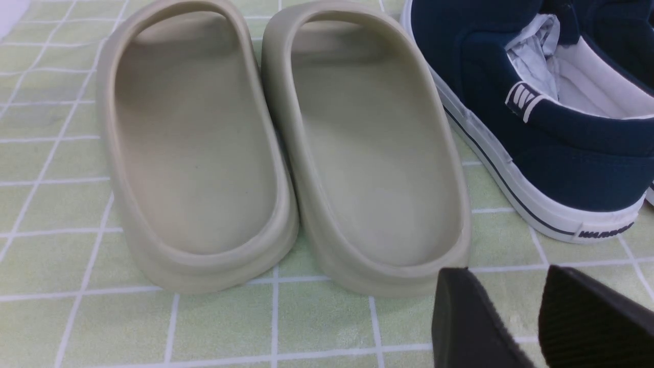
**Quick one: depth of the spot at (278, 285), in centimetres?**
24.6

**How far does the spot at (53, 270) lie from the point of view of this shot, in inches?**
9.9

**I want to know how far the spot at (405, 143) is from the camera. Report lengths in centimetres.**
30.0

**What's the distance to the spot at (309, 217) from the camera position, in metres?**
0.246

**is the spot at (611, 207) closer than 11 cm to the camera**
no

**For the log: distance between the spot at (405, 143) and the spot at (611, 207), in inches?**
4.8

